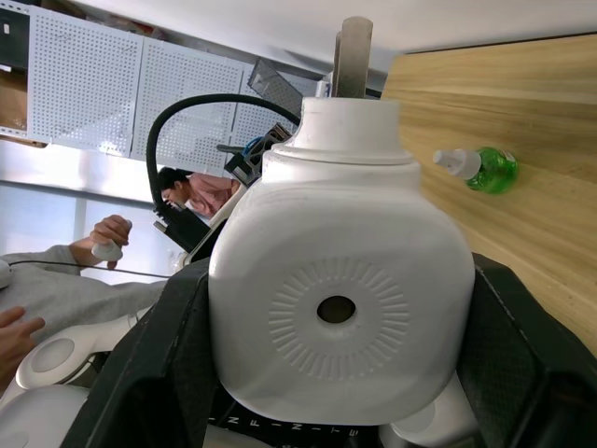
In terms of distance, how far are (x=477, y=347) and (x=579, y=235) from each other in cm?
29.0

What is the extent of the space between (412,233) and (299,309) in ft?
0.089

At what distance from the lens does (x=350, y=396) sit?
8.1 cm

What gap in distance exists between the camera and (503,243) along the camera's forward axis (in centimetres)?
36.1

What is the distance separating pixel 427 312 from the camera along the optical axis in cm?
7.3

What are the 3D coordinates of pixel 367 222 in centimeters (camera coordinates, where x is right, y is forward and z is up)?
(1.3, 6.9, 0.1)

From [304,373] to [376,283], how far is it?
27 mm

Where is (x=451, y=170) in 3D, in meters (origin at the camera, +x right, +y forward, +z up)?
(0.150, 0.351, 0.054)

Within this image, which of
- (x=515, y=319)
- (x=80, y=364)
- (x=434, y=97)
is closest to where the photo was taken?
(x=515, y=319)

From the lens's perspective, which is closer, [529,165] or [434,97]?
[529,165]

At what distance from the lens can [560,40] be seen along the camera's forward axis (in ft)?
1.099

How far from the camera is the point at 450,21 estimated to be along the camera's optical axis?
0.394 m

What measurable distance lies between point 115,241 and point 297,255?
0.913 m

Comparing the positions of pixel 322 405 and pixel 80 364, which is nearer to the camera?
pixel 322 405

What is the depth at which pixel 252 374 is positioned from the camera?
79 mm

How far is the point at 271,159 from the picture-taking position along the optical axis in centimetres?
7.8

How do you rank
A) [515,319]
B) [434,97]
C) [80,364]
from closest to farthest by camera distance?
1. [515,319]
2. [80,364]
3. [434,97]

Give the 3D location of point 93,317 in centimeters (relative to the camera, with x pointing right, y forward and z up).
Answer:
(-42.3, 74.9, -19.1)

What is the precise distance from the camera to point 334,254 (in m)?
0.070

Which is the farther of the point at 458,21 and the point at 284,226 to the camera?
the point at 458,21

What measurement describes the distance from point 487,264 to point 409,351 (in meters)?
0.026

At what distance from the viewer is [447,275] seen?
0.071 metres
